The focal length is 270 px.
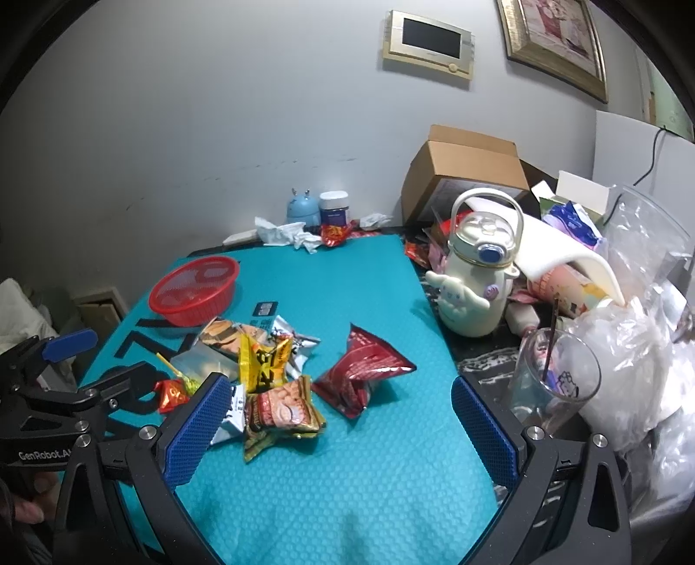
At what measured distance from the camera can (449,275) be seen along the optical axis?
317 millimetres

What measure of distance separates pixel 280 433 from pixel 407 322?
0.226 meters

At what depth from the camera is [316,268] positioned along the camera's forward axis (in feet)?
1.706

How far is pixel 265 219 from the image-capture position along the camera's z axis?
26.93 inches

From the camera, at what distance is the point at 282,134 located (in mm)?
559

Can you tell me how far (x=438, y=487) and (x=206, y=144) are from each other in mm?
806

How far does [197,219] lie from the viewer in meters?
0.666

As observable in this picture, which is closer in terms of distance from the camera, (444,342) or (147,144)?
(444,342)

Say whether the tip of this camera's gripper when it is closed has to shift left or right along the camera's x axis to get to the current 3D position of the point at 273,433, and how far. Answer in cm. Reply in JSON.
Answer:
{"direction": "left", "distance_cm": 6.7}

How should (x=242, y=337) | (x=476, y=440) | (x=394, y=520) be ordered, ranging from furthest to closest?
1. (x=242, y=337)
2. (x=394, y=520)
3. (x=476, y=440)

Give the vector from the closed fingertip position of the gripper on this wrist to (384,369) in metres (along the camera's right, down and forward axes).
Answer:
(0.040, 0.033, 0.119)

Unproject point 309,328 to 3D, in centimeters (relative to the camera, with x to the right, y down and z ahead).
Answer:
(-4.6, 4.7, 38.4)

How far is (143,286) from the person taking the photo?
30.64 inches

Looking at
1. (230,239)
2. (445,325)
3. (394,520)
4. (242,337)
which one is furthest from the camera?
(230,239)

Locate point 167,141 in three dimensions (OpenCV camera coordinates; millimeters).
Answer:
(-474, -423, 523)

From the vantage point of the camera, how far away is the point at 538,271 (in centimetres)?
24.6

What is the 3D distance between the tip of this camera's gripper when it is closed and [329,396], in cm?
16.7

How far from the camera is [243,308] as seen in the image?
0.436m

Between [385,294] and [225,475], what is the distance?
0.344m

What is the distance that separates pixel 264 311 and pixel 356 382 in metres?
0.234

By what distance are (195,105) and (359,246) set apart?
0.571 m

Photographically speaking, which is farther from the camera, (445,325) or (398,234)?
(398,234)

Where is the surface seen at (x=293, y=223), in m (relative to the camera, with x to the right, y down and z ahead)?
(-0.115, -0.173, 0.609)

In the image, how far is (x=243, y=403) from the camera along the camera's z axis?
24.5 centimetres

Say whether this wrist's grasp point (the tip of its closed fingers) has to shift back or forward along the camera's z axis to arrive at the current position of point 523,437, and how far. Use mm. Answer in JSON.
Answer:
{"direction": "back", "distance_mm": 68}

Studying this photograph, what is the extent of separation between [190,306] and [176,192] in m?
0.471

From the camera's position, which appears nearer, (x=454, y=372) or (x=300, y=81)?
(x=454, y=372)
